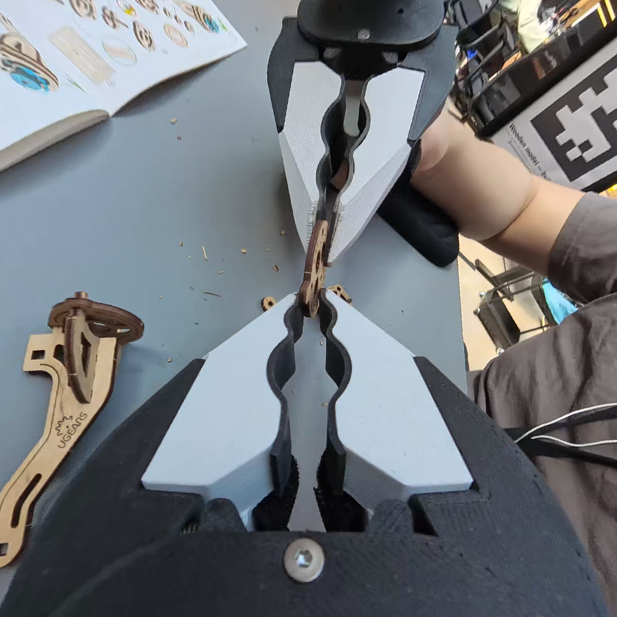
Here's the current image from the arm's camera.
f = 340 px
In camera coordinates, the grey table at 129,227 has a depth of 159 millimetres.
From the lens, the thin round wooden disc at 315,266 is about 139 millimetres away.
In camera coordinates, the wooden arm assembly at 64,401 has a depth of 111 millimetres.
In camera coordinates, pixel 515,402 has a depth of 358 millimetres.
